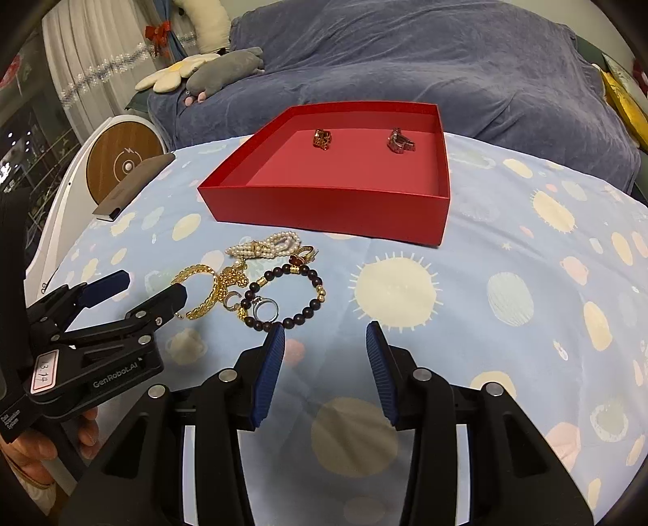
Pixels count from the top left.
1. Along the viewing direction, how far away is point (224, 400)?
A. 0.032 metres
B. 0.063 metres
B
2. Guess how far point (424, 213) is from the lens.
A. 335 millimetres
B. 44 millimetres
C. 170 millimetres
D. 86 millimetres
C
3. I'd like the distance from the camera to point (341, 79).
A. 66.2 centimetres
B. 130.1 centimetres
A
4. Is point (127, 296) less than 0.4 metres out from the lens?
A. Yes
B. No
A
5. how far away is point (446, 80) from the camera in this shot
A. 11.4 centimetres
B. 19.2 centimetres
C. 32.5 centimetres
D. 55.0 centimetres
D
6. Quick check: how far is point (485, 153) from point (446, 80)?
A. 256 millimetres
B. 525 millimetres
B
